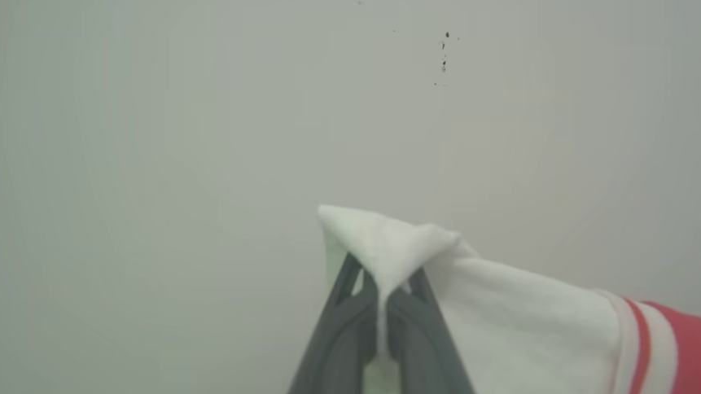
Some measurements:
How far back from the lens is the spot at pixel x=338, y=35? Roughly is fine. Roughly 40 cm
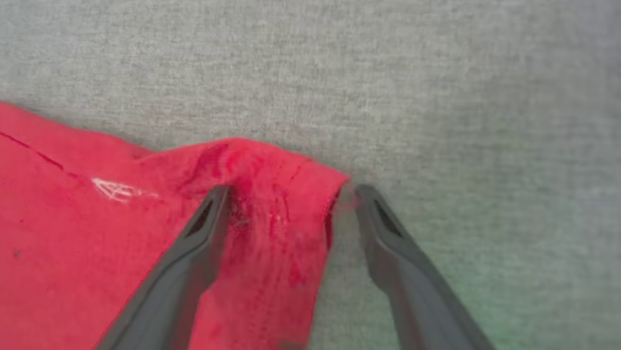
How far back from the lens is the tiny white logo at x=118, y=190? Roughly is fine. Roughly 11 cm
